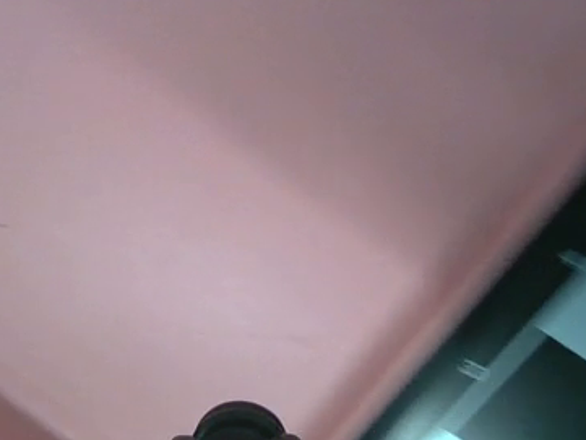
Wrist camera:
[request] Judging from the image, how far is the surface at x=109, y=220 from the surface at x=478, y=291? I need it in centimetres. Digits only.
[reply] 9.2
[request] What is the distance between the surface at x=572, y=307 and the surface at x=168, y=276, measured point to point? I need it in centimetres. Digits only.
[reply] 9.5
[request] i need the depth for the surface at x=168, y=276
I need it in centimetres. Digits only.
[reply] 16.5
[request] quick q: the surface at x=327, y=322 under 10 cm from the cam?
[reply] Nope
